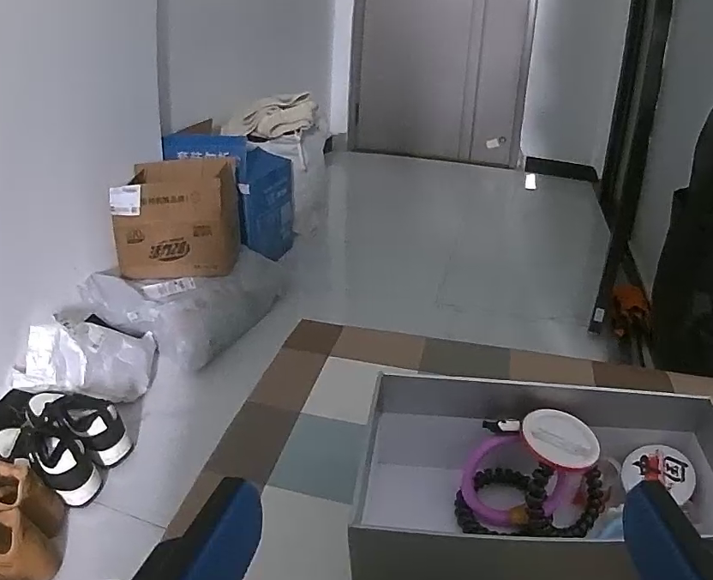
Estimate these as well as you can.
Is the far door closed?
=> Yes, the grey door at the back is closed.
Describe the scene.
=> A gripper with blue fingers is over a checked surface, where an open grey tray holds beaded bands, a purple ring and round items. Beyond it is a pale tiled floor leading to a grey door. Cardboard boxes, plastic bags and shoes sit along the left wall.
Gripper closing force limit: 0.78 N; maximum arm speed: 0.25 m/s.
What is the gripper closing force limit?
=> The gripper closing force limit is 0.78 N.
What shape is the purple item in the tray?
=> A ring
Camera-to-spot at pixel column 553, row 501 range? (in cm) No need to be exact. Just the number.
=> 23
